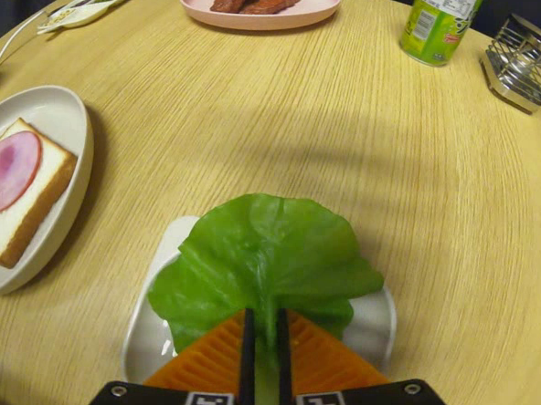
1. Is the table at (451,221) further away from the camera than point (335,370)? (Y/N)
Y
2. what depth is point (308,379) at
8.5 centimeters
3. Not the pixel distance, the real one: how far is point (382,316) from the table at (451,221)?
9.2 centimeters
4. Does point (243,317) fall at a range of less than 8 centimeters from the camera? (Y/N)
N
